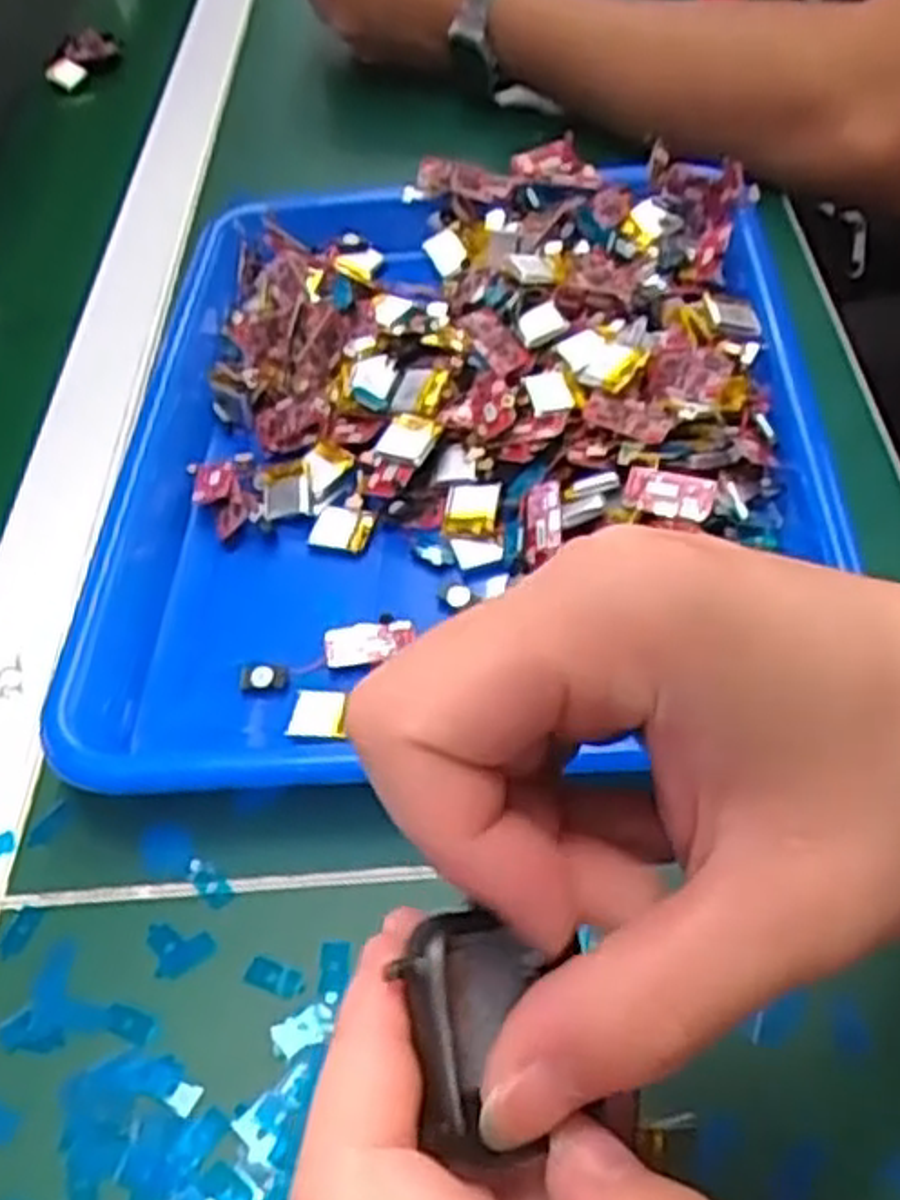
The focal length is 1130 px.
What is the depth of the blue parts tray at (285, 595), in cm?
42.7
